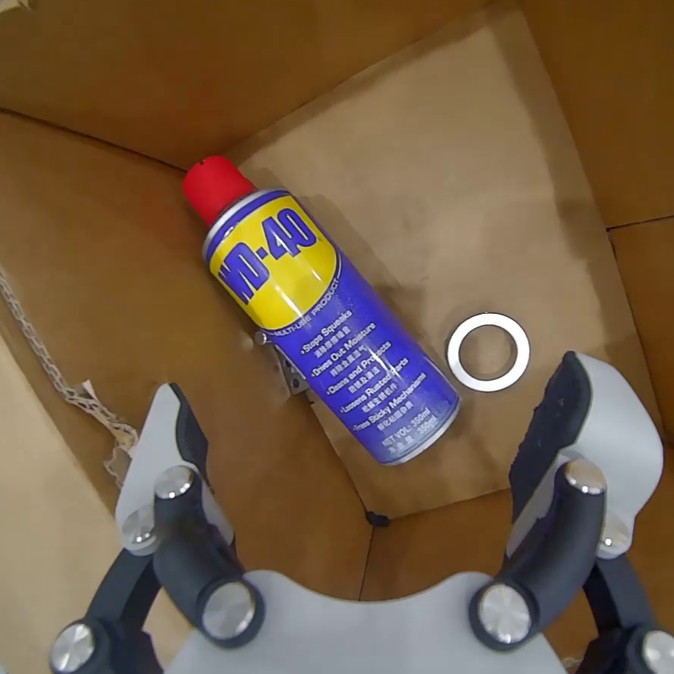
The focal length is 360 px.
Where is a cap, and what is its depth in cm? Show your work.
Pixel: (214, 183)
Opposite edges: (191, 203), (236, 168)
Apparent size = √((236 − 191)² + (203 − 168)²) = 57 px
True size ≈ 2.9 cm
Depth = focal length × true size ÷ apparent size = 360 × 2.9 ÷ 57 = 18.3 cm
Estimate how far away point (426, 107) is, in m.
0.20
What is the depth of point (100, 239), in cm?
14.5
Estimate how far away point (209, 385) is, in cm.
17.3
